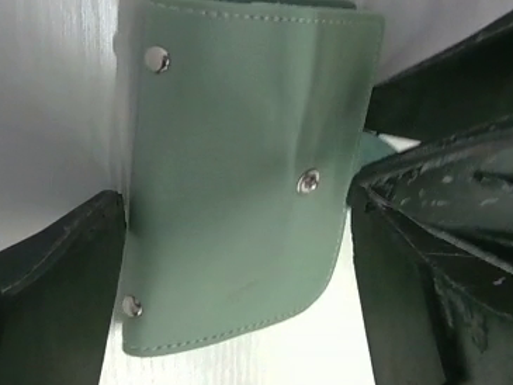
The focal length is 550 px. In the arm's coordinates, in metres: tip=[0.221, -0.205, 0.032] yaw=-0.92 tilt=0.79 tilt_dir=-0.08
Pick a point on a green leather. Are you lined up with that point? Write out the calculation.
Green leather: pixel (257, 103)
Going straight down, the gripper lands at: (223, 195)
Offset right in the image ≈ 0.011 m
Offset up in the image ≈ 0.026 m
Image right, in the arm's axes = (cos(yaw), sin(yaw)) = (cos(-0.92), sin(-0.92)) = (0.606, -0.796)
Image up, in the arm's axes = (-sin(yaw), cos(yaw)) = (0.796, 0.606)
Move = offset right × image right + offset up × image up = 0.011 × (0.606, -0.796) + 0.026 × (0.796, 0.606) = (0.027, 0.007) m
Target = tip + move = (0.221, -0.205) + (0.027, 0.007) = (0.248, -0.198) m
Distance to move = √(0.027² + 0.007²) = 0.028 m
Lined up (within 0.02 m)? 0.028 ≥ 0.02, so no
